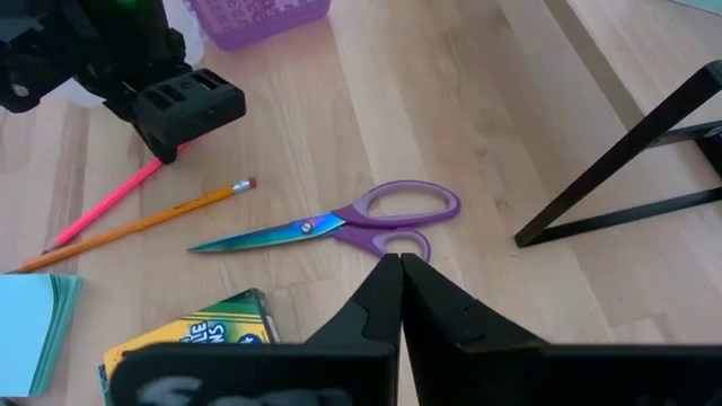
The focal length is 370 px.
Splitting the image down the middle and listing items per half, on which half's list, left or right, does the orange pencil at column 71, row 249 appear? left
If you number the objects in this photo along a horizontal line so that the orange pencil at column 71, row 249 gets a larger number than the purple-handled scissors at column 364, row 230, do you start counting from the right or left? right
